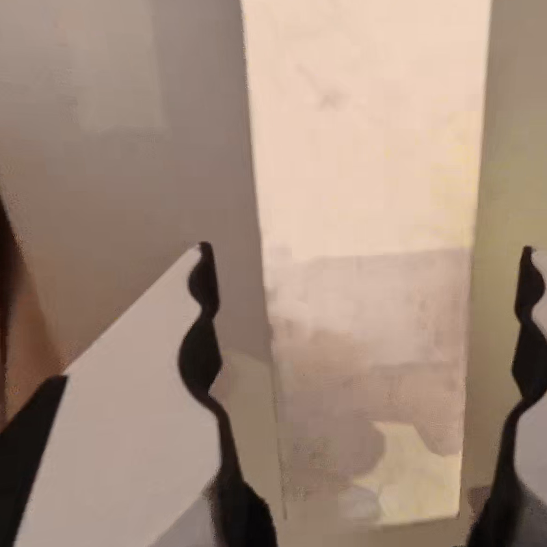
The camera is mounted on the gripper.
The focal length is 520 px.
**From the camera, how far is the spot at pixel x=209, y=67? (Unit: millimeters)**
Estimated at 215 mm.

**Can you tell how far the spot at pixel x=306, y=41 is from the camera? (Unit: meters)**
Estimated at 0.113 m.

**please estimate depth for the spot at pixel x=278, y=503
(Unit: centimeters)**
Somewhere near 27.7 cm.

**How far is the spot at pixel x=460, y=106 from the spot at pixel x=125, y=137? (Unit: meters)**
Just about 0.150 m.

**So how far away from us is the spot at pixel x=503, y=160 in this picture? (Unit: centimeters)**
21.5 cm or so.

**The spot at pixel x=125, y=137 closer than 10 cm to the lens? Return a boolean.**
false

